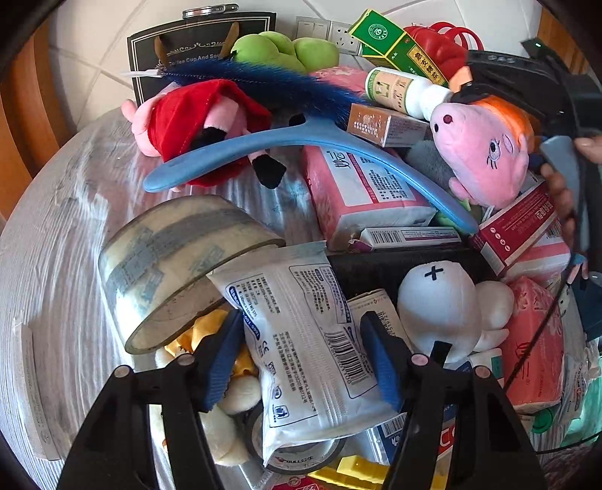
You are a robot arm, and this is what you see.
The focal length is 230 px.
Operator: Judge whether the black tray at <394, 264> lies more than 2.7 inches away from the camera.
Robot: Yes.
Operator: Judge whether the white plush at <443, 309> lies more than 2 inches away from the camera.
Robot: Yes.
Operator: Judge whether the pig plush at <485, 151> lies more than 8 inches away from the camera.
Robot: No.
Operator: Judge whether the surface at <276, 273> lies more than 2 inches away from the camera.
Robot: Yes.
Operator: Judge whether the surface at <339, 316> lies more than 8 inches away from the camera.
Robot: No.
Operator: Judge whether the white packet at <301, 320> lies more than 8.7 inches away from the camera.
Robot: No.
